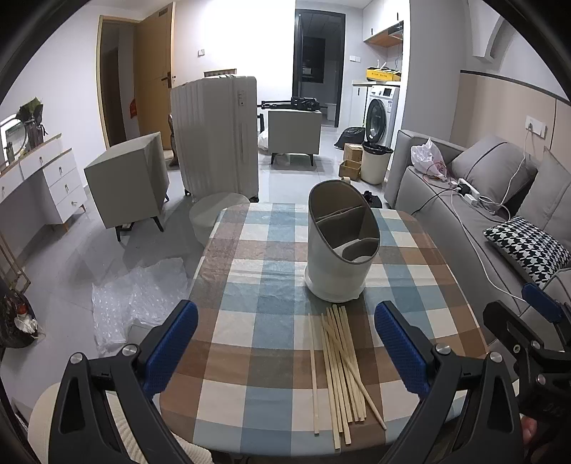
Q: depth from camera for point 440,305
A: Roughly 35.3 cm
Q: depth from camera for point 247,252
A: Roughly 46.1 cm
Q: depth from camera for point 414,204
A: Roughly 96.5 cm
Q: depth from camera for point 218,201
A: Roughly 94.4 cm
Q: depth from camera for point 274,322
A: Roughly 33.7 cm
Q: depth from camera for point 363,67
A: Roughly 237.5 cm
